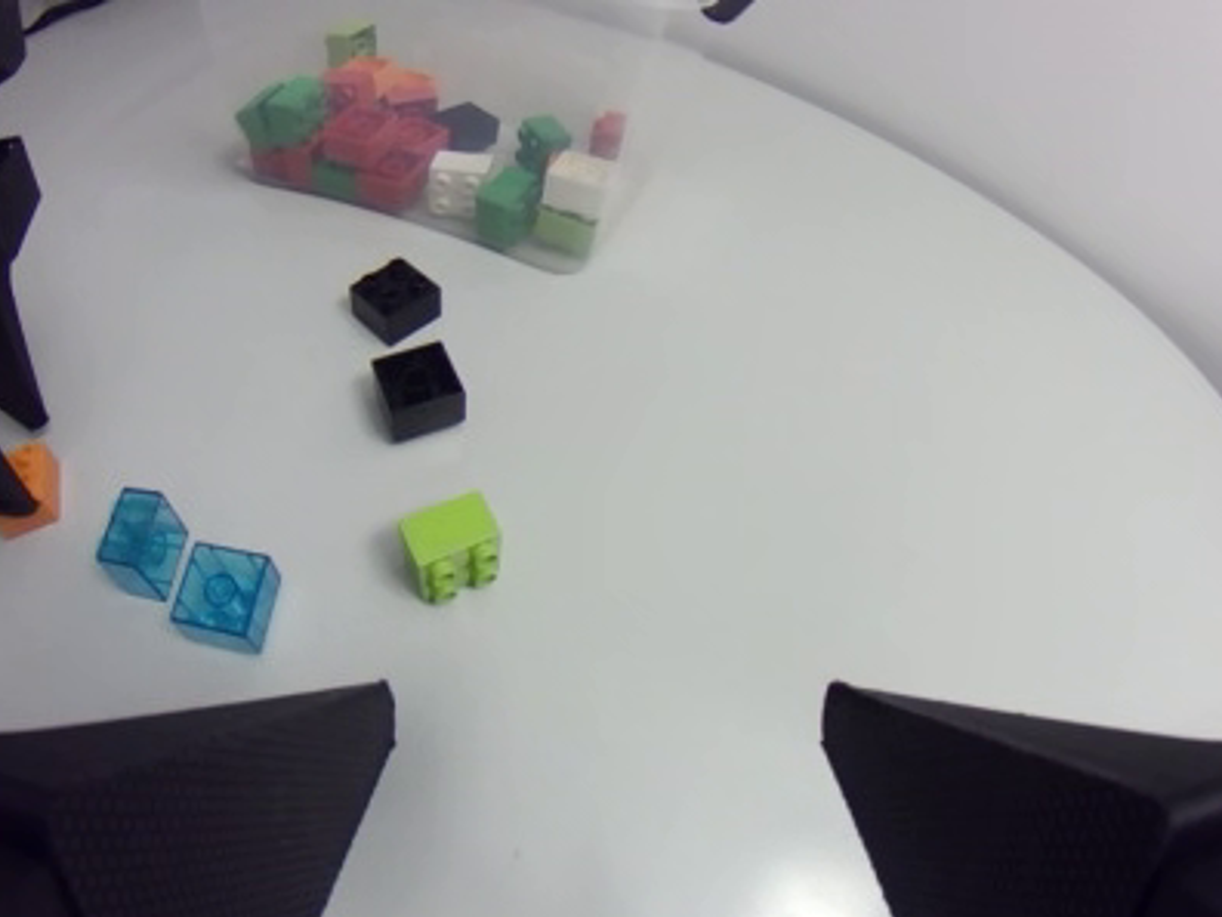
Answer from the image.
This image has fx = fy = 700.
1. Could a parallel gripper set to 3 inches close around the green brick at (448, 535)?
Yes.
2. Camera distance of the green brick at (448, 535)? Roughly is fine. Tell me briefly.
Relative to the camera, the green brick at (448, 535) sits at a depth of 23 centimeters.
